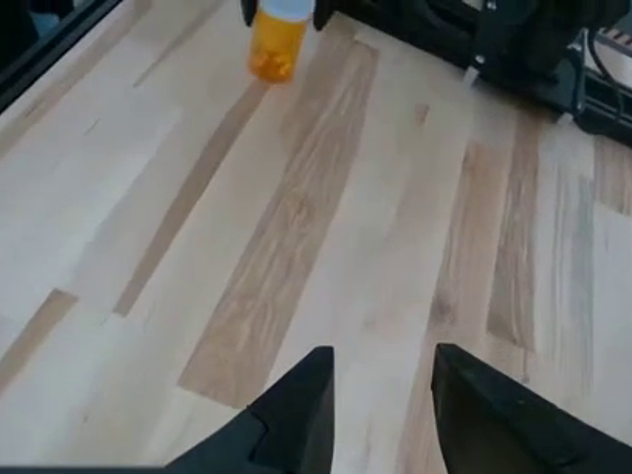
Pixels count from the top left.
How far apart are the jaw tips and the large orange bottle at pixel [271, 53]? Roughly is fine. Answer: 36 cm.
